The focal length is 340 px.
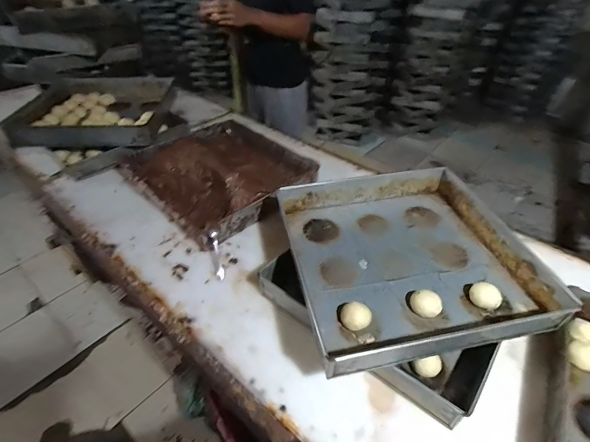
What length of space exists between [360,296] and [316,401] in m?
0.19

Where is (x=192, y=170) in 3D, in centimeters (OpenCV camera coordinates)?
(-27.7, -13.4, 91.4)

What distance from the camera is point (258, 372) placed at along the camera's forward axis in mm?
576

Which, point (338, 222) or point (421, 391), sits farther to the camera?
point (338, 222)

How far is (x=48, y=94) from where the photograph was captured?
1151 millimetres

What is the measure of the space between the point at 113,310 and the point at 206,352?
143.0 cm

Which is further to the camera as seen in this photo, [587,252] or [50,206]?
[587,252]

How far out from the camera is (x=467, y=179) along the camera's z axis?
244.7cm

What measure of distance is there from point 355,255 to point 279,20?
52.31 inches

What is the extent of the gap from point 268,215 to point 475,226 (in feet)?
1.56

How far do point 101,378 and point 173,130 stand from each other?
3.643 feet

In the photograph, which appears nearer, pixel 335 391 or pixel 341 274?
pixel 335 391

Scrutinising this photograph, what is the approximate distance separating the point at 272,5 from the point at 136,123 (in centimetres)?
83.5

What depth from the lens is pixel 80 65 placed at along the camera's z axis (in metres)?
1.37

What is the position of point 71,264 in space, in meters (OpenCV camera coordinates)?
(-1.265, 0.248, 1.926)

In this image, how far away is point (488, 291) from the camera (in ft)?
1.95

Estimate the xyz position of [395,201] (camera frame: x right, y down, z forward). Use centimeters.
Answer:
(24.1, -4.7, 80.5)

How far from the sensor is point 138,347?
1.54 m

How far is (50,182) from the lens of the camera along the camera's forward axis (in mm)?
995

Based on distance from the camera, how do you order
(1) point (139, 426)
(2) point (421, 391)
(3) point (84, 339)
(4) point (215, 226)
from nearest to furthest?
(2) point (421, 391), (4) point (215, 226), (1) point (139, 426), (3) point (84, 339)

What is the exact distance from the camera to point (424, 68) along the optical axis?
100.26 inches

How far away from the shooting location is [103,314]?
1758 mm

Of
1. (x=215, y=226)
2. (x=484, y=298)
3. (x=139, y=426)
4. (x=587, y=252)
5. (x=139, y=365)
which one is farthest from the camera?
(x=587, y=252)
